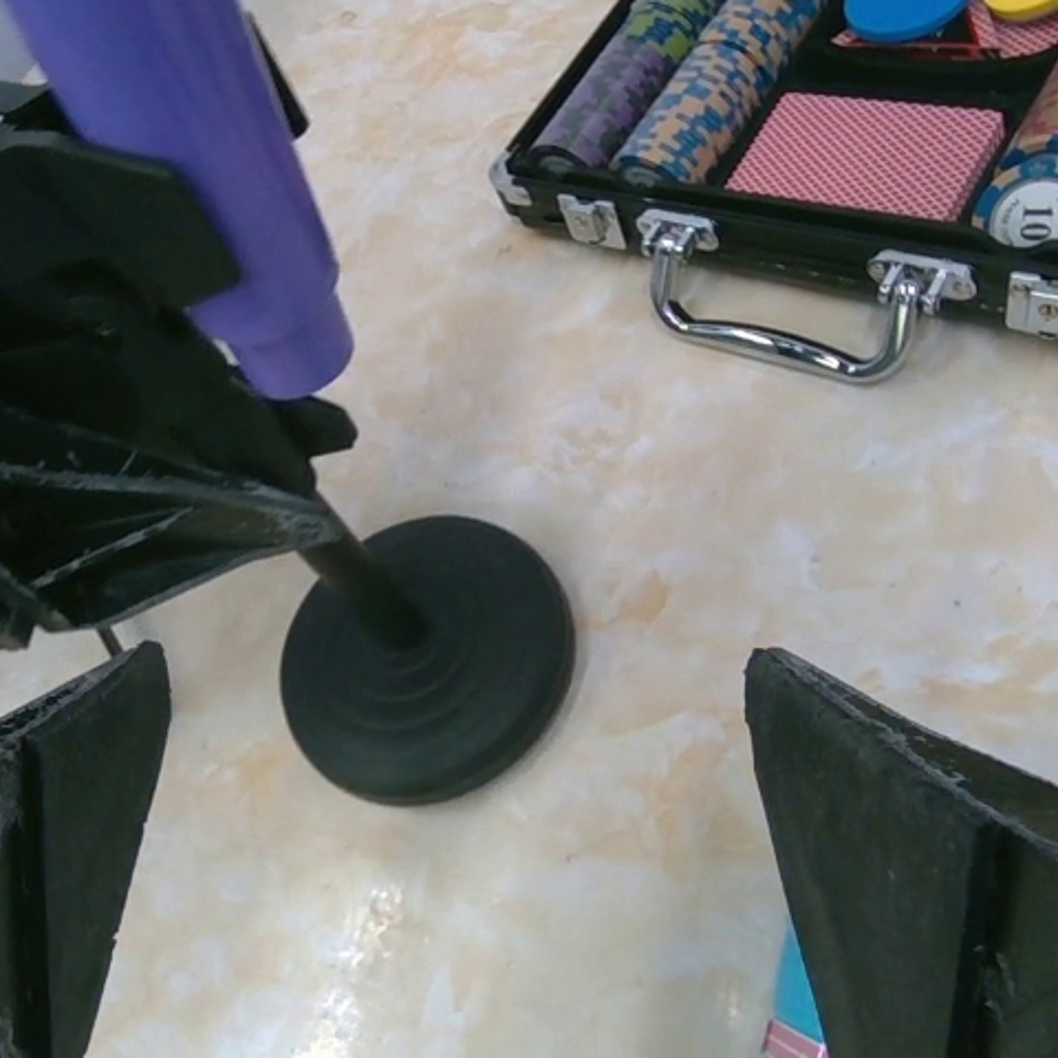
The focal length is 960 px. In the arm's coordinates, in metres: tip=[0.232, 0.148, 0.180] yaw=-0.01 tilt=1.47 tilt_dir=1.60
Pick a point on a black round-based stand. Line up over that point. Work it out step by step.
Black round-based stand: pixel (430, 640)
Where the gripper would land: (688, 907)
Offset right in the picture ~ -0.076 m
Offset up in the picture ~ 0.092 m
Picture right, in the arm's axes = (cos(yaw), sin(yaw)) = (cos(-0.01), sin(-0.01)) = (1.000, -0.010)
Picture up, in the arm's axes = (-sin(yaw), cos(yaw)) = (0.010, 1.000)
Move = offset right * picture right + offset up * picture up = -0.076 * (1.000, -0.010) + 0.092 * (0.010, 1.000) = (-0.075, 0.093) m
Goal = tip + move = (0.232, 0.148) + (-0.075, 0.093) = (0.157, 0.241) m
Distance to move = sqrt((-0.075)**2 + 0.093**2) = 0.119 m
Lined up before the move (within 0.02 m)? 0.119 >= 0.02, so no
